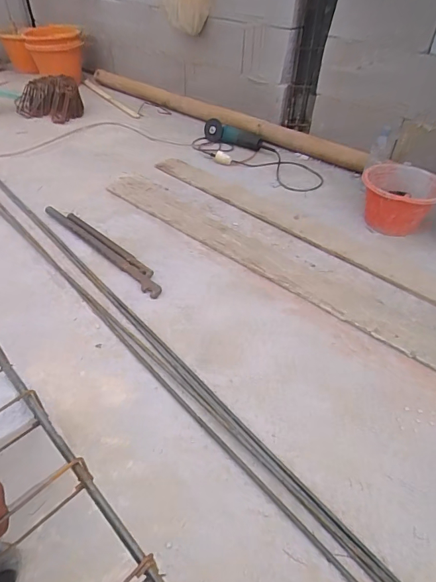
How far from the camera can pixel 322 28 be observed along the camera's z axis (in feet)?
5.228

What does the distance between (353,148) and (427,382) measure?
3.553ft

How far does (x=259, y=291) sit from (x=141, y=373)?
1.323 feet

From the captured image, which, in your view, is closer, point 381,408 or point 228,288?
point 381,408

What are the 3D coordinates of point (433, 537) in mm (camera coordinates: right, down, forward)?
(348, 398, 609)

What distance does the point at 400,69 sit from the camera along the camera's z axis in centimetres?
134.8

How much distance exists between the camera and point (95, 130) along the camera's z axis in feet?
6.599

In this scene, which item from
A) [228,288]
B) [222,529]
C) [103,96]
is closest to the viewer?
[222,529]

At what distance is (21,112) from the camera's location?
87.74 inches

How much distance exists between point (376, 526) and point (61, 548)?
49.8 cm

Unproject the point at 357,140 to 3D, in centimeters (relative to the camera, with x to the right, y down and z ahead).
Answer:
(57.8, -62.2, 156.0)

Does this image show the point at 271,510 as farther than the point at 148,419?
No

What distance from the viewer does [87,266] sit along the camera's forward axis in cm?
114.6

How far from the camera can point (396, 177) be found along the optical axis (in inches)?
51.82

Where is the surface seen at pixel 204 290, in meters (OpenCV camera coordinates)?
(-0.038, -0.003, 1.054)

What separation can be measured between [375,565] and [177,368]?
1.602 ft

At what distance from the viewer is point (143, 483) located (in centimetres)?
66.2

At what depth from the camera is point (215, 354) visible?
872 mm

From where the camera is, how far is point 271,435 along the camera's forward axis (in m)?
0.734

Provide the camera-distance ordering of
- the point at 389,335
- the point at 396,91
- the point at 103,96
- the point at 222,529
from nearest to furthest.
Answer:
the point at 222,529 → the point at 389,335 → the point at 396,91 → the point at 103,96

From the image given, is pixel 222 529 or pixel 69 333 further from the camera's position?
pixel 69 333

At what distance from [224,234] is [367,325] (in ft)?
1.751

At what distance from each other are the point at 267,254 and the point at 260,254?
2.2cm
